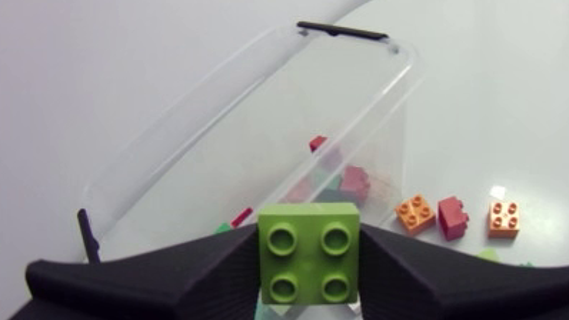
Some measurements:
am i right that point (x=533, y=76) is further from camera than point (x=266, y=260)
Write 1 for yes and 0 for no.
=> 1
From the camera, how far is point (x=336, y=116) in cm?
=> 36.4 cm
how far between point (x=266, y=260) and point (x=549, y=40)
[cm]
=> 60.0 cm
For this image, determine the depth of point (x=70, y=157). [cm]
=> 43.4 cm
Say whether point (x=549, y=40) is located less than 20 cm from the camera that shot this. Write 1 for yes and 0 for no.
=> 0
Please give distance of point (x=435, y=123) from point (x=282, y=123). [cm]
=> 19.9 cm
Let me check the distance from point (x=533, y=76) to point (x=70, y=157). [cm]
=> 72.3 cm
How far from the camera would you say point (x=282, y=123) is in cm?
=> 38.1 cm
